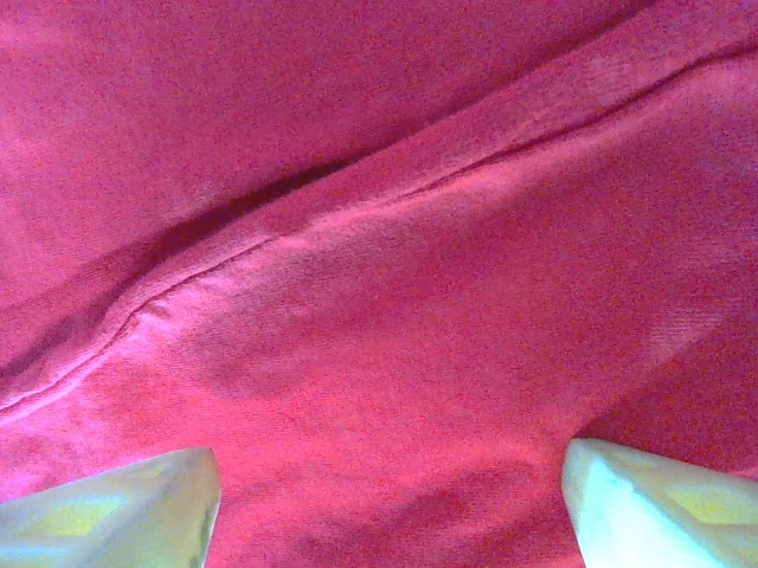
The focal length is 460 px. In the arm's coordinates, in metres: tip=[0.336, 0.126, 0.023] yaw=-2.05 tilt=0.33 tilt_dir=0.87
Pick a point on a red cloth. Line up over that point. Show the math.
Red cloth: pixel (514, 272)
Where the gripper would land: (403, 438)
Gap right in the picture ~ 0.021 m
Gap up in the picture ~ 0.040 m
Picture right, in the arm's axes = (cos(yaw), sin(yaw)) = (cos(-2.05), sin(-2.05)) = (-0.461, -0.887)
Picture up, in the arm's axes = (-sin(yaw), cos(yaw)) = (0.887, -0.461)
Move = gap right * picture right + gap up * picture up = 0.021 * (-0.461, -0.887) + 0.040 * (0.887, -0.461) = (0.026, -0.037) m
Target = tip + move = (0.336, 0.126) + (0.026, -0.037) = (0.362, 0.089) m
Length of the move = sqrt(0.026**2 + (-0.037)**2) = 0.045 m
Lined up before moving (within 0.02 m)? 0.045 >= 0.02, so no
